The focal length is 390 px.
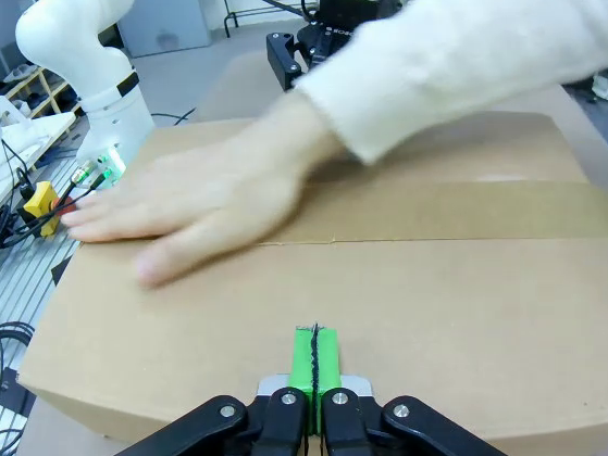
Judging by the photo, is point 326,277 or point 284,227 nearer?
point 326,277

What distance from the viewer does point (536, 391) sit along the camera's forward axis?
0.136 m

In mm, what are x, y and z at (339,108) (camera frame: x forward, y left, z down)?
(205, -19, -64)

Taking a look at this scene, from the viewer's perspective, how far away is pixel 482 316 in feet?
0.538

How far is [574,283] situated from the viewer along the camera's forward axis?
0.168m

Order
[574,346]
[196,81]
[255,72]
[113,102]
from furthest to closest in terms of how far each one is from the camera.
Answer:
[196,81] > [255,72] > [113,102] > [574,346]

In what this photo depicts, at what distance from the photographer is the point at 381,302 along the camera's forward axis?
0.578ft

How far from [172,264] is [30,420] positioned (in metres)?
0.228

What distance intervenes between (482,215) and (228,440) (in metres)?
0.180

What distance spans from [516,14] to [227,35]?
13.061 feet

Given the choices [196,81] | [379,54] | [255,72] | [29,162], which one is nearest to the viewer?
[379,54]

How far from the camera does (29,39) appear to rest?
412 mm

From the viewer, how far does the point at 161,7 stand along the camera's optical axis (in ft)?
10.218

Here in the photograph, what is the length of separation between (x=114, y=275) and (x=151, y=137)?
165mm

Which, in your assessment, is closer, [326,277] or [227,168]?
[326,277]

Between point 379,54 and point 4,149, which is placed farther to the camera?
point 4,149

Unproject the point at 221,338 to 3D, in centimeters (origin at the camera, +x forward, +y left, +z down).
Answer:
(17.6, 3.8, 5.1)

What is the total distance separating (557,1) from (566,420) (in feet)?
0.723

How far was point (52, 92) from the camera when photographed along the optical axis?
100.03 inches

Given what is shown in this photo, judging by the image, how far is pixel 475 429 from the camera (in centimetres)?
13.2

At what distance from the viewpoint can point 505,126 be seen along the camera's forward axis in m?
0.274

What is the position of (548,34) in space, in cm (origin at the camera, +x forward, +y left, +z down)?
(17.9, -14.2, -11.4)

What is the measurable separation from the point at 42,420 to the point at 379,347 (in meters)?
0.291
